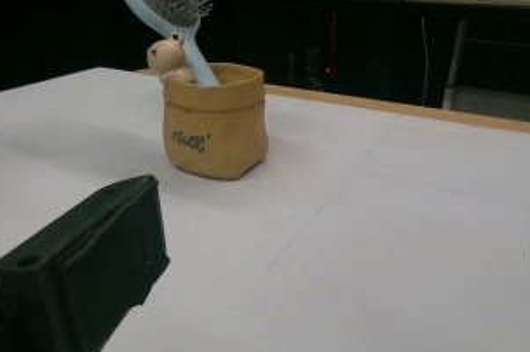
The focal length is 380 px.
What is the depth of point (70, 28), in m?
1.170
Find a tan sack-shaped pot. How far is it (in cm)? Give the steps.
Location: (215, 138)
Edges: (164, 121), (264, 121)
Apparent span = 264 - 164 = 100 px
Physical span ≈ 7.7 cm
Depth = focal length · physical span / apparent span = 380 · 7.7 / 100 = 29.3 cm
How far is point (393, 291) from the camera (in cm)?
19.9
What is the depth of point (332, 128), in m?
0.404
